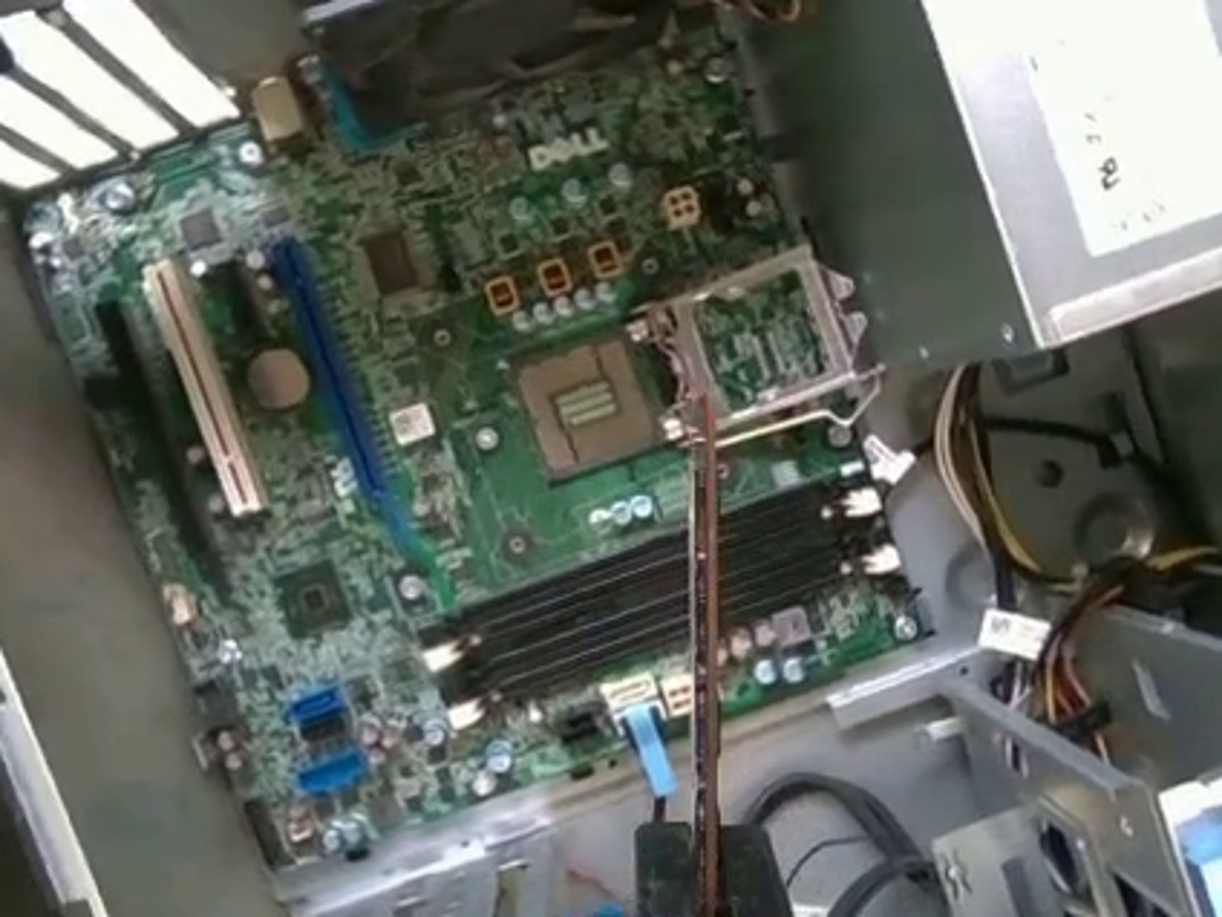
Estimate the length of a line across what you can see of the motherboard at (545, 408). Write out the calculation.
Physical span: about 25.1 cm
Edges: (143, 545), (853, 305)
Span in the image = sqrt((853 - 143)^2 + (545 - 305)^2) = 749 px
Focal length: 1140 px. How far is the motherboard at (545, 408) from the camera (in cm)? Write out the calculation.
Depth = focal length * physical span / span in the image = 1140 * 25.1 / 749 = 38.2 cm
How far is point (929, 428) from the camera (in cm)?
40.9
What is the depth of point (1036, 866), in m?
0.367
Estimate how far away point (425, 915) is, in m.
0.367
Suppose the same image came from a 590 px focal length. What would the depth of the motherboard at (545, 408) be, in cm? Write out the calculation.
Depth = focal length * physical span / span in the image = 590 * 25.1 / 749 = 19.8 cm
